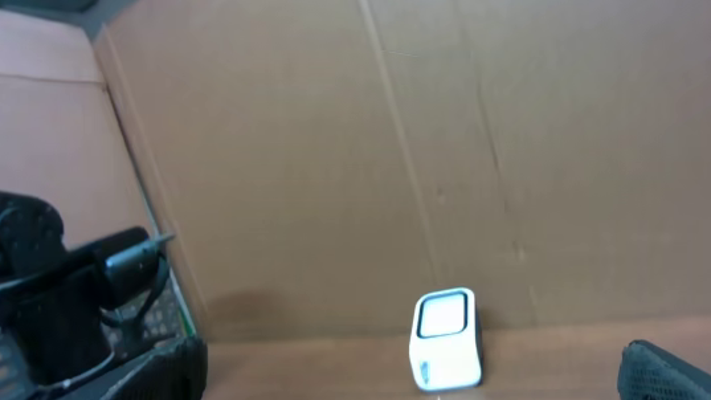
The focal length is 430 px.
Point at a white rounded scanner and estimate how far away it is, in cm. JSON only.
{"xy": [444, 350], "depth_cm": 55.0}
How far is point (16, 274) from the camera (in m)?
0.340
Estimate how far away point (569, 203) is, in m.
0.598
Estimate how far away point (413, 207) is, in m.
0.706
